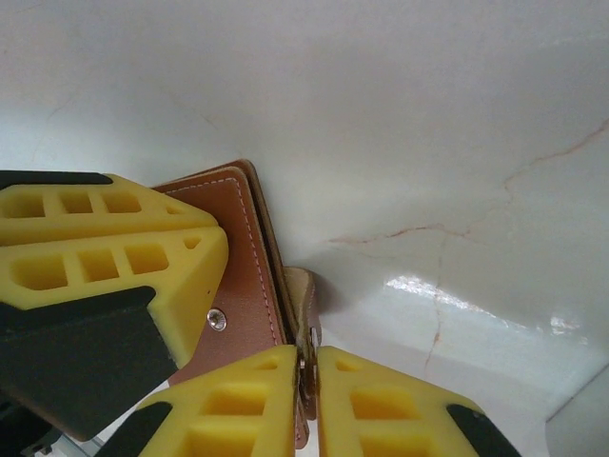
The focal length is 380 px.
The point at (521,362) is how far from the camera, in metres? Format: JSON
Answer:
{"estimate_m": 0.10}
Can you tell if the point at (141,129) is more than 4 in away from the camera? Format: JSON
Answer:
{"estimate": true}
